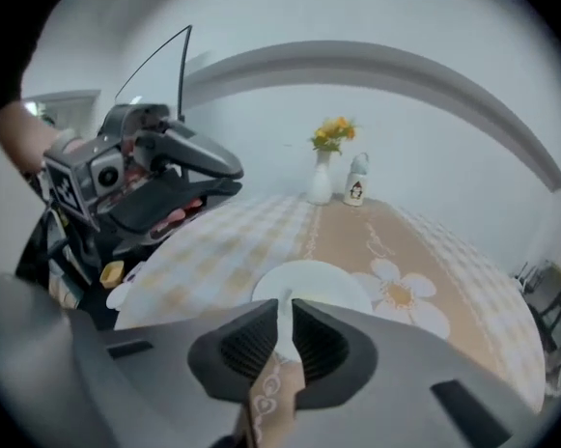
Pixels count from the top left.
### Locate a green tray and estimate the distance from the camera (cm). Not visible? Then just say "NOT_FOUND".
NOT_FOUND

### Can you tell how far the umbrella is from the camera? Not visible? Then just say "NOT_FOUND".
NOT_FOUND

